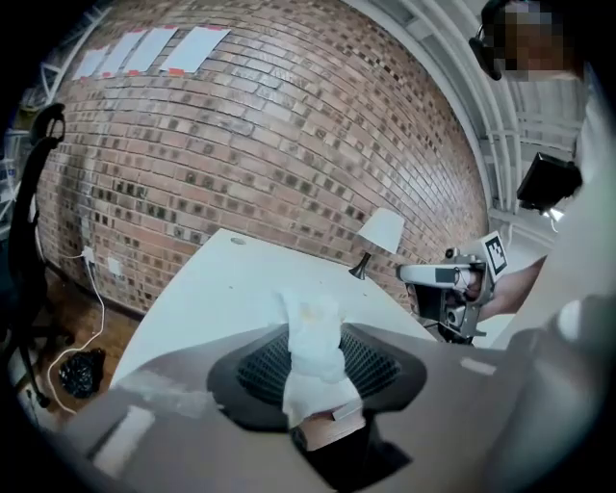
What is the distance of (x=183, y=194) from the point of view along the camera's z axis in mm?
455

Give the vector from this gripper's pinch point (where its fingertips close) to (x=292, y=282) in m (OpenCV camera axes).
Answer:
(-0.066, 0.039, 0.307)

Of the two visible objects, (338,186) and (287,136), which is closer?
(287,136)

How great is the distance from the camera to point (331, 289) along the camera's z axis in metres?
0.48

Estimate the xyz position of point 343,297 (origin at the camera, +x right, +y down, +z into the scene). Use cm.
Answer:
(10.3, 15.1, 46.2)

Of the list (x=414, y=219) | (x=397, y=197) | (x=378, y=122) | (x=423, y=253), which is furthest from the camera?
(x=423, y=253)

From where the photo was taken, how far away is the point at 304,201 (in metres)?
0.63

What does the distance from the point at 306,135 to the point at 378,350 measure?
2.330 ft

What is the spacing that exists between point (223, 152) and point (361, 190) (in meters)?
0.65

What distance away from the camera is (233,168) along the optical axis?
19.22 inches

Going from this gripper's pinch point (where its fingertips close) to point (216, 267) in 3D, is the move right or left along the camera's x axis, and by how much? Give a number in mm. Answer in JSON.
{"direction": "left", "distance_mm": 246}

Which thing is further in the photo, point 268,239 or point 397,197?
point 397,197

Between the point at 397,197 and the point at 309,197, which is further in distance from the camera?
the point at 397,197

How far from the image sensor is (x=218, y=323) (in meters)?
0.20

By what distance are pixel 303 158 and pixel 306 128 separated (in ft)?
0.44

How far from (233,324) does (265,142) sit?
0.62 m

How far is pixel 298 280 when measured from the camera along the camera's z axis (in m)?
0.44

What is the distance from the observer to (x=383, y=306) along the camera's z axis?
20.16 inches

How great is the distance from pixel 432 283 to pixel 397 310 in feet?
1.54

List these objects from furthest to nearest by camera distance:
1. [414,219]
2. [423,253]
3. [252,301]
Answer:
1. [423,253]
2. [414,219]
3. [252,301]

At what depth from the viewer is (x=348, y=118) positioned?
52.9 cm

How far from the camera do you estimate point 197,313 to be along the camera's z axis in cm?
19.4

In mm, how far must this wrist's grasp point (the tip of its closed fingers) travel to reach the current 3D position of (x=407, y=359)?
68

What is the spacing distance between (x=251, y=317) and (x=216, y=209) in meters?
0.50

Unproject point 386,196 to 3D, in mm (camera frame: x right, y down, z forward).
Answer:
(426, -312, 751)

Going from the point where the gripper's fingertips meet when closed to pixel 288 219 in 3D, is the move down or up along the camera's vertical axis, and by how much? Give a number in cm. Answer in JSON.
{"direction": "up", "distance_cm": 19.9}

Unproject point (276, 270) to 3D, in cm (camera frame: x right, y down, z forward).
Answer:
(-11.0, 5.9, 44.4)
